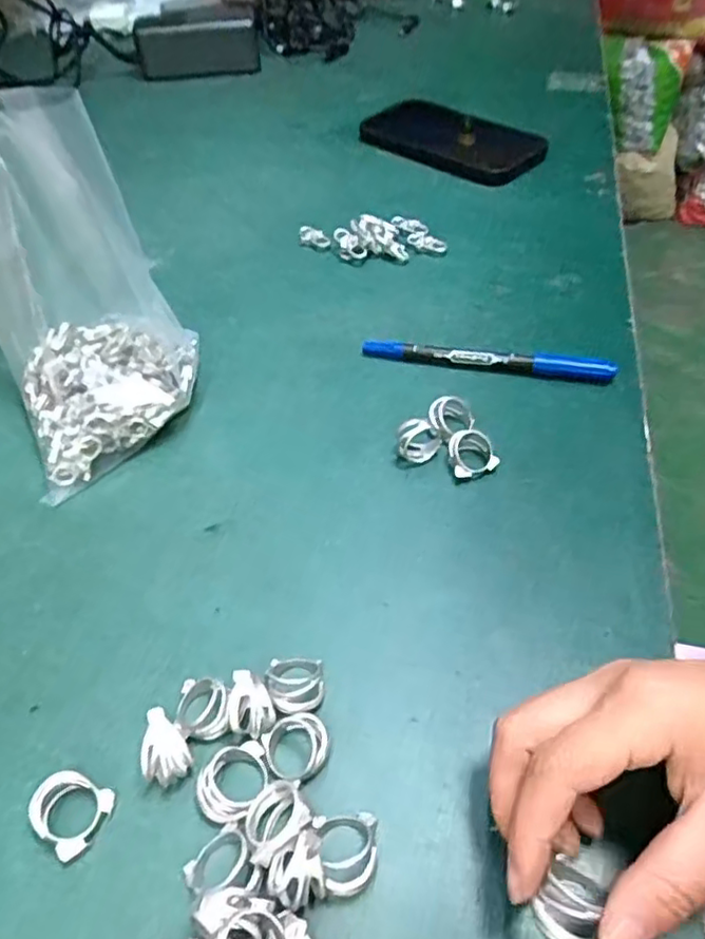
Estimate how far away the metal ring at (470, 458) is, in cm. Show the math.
Edge pixels: (470, 428), (470, 480)
True size across the view ~ 2.7 cm
Size in the image = 480 - 428 = 52 px
Focal length ~ 660 px
Distance = focal length * true size / size in the image = 660 * 2.7 / 52 = 34.3 cm
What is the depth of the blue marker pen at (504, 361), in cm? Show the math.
Edge pixels: (362, 347), (616, 374)
True size across the view ~ 14.8 cm
Size in the image = sqrt((616 - 362)**2 + (374 - 347)**2) = 255 px
Distance = focal length * true size / size in the image = 660 * 14.8 / 255 = 38.3 cm
